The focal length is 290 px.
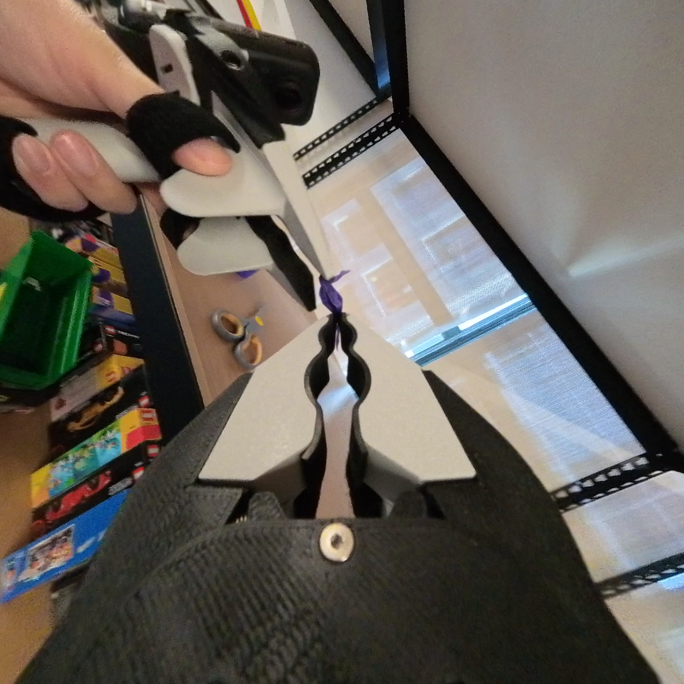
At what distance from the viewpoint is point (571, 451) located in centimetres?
67.5

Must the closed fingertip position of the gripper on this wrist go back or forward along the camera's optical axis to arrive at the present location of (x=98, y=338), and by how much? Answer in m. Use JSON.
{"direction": "forward", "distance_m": 0.434}

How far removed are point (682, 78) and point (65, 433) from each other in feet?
3.482

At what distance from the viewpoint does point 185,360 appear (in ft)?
0.945

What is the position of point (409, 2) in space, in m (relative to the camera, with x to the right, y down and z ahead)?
(0.160, -0.806, 0.681)

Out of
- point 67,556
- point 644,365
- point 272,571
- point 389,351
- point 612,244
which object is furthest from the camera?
point 644,365

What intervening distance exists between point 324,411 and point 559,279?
0.644 meters

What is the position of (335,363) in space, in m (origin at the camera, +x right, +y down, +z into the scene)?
(-0.018, 0.064, 0.837)

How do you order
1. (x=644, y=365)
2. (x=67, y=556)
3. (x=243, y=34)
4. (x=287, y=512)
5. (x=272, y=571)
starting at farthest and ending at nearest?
(x=644, y=365) → (x=67, y=556) → (x=243, y=34) → (x=287, y=512) → (x=272, y=571)

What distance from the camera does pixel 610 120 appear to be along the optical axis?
40.3 cm

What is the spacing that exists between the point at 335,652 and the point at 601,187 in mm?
671

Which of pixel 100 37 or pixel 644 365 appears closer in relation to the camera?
pixel 100 37

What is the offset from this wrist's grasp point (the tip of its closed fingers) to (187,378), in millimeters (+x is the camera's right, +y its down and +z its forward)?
(-150, 49, 130)

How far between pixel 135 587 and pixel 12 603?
71.0cm

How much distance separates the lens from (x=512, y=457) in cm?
6.9

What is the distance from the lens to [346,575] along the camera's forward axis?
46 mm

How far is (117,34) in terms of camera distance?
150mm

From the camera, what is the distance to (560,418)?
69.4 cm

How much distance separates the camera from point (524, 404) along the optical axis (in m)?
0.722

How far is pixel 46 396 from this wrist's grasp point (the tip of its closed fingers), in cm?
70.4

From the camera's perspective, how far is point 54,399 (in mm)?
611

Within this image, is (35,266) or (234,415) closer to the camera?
(234,415)

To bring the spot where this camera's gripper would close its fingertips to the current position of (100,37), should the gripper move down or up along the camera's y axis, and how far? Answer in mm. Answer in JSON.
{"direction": "up", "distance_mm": 107}

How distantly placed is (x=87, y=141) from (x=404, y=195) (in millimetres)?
951

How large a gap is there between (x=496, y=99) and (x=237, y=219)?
27.57 inches

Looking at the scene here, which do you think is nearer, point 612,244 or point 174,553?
point 174,553

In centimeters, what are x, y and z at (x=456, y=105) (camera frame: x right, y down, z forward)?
(28.7, -59.2, 72.0)
